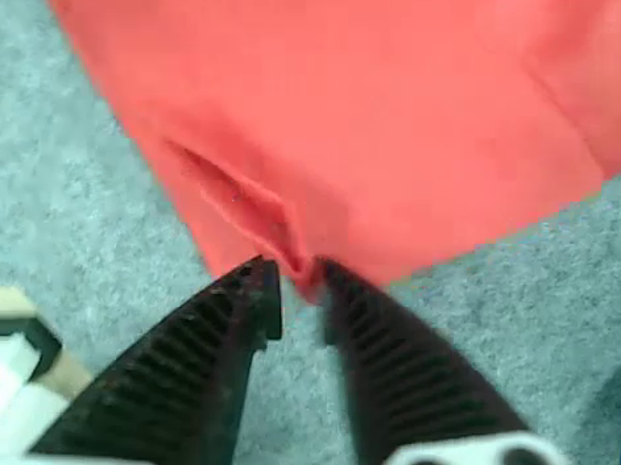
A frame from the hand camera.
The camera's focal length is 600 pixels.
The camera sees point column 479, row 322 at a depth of 7.7 inches.
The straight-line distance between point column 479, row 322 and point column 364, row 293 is 3.4 inches.
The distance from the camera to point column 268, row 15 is 5.8 inches.
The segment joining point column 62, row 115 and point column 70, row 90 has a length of 0.3 inches.
